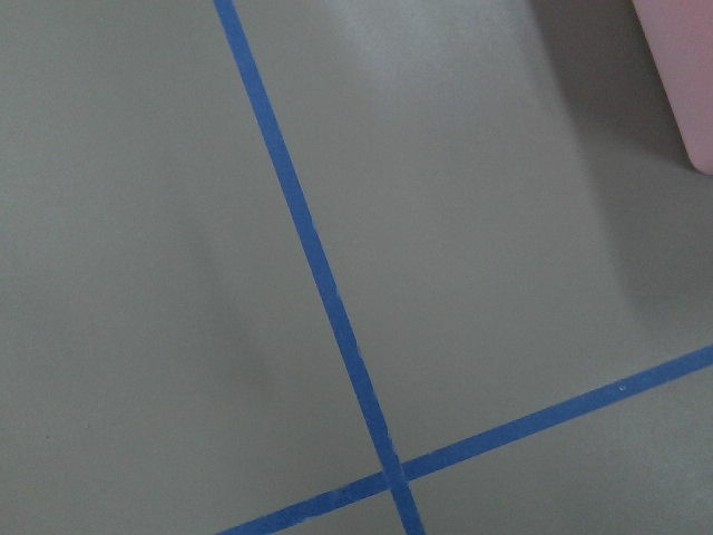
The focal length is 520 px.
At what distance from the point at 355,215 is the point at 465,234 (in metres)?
0.061

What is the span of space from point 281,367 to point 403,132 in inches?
5.71

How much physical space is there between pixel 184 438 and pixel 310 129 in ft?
0.590

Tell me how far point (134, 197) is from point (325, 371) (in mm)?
141

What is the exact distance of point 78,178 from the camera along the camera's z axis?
0.284m

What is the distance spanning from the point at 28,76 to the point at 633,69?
1.112 feet

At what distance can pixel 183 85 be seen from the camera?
0.288m

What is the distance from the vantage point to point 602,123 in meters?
0.288

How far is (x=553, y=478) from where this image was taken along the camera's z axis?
27.4 centimetres

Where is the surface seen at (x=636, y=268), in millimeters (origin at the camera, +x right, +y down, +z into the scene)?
(153, -1, 282)

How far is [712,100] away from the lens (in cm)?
24.5

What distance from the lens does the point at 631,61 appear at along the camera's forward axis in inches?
11.45

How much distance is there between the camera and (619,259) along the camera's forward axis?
0.283 meters

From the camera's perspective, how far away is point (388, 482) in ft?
0.897

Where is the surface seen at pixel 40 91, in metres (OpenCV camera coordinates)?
(-0.176, -0.099, 0.287)

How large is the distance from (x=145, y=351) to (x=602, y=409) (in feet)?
0.809

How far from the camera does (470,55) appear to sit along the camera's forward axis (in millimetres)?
291

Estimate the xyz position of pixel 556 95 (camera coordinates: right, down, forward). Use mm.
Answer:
(111, -98, 289)
